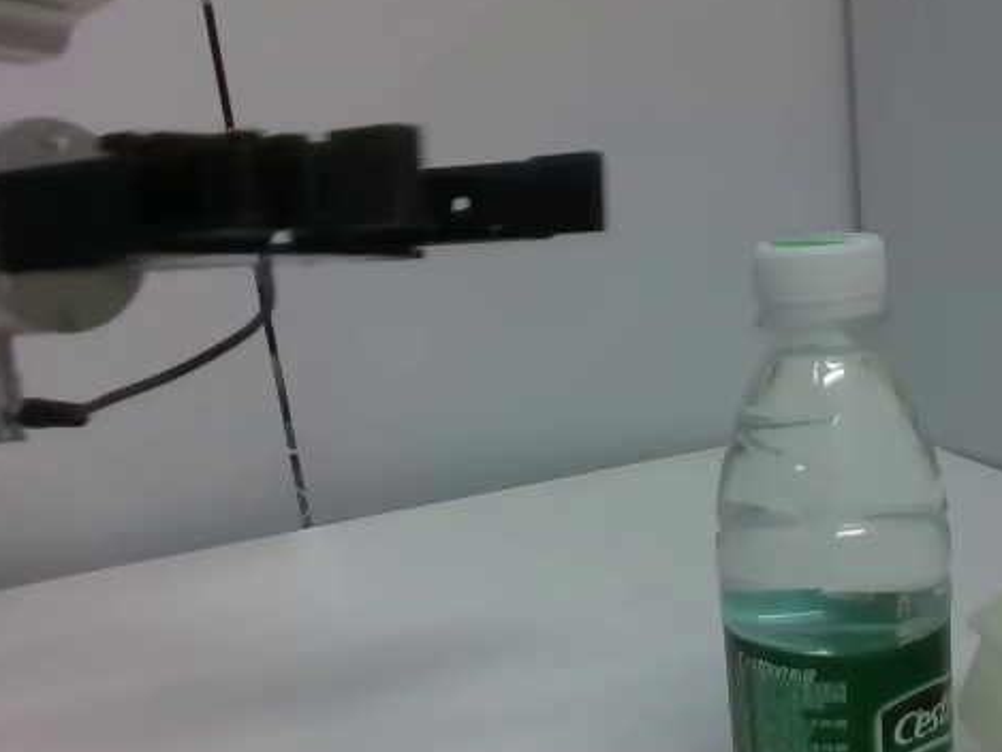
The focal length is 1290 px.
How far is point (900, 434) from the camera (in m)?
0.312
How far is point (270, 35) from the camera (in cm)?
65.8
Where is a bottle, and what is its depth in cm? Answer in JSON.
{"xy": [832, 541], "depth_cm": 30.8}
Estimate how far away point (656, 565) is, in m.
0.614
